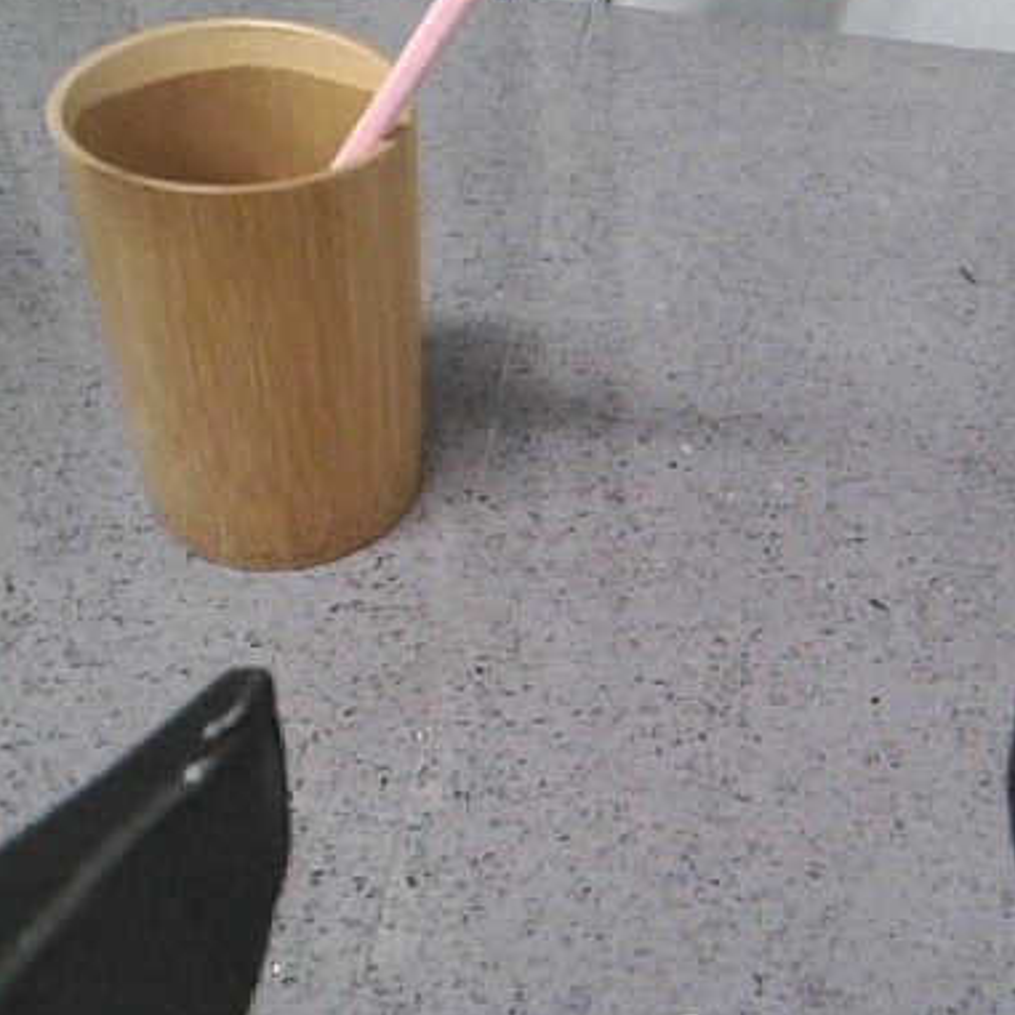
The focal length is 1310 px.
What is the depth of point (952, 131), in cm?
58.8
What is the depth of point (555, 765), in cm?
33.4
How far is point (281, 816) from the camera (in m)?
0.108
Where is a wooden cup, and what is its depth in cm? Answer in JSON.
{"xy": [257, 270], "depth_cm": 29.6}
